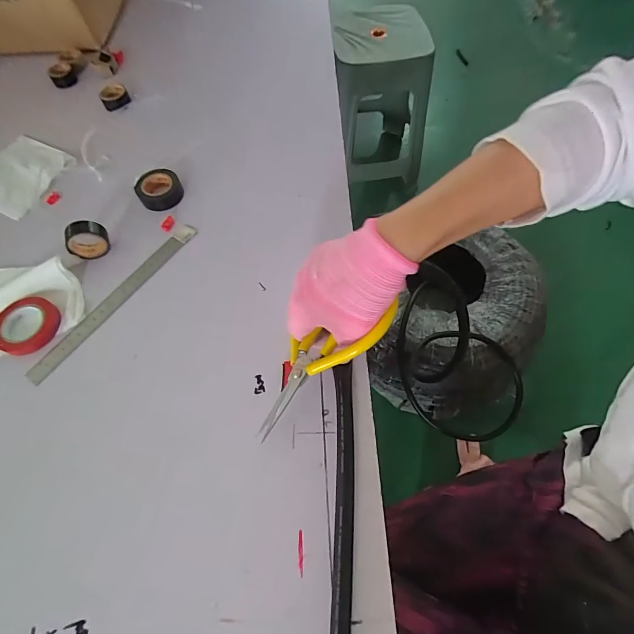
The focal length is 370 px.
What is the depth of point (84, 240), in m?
0.392
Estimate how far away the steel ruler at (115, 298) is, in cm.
38.9
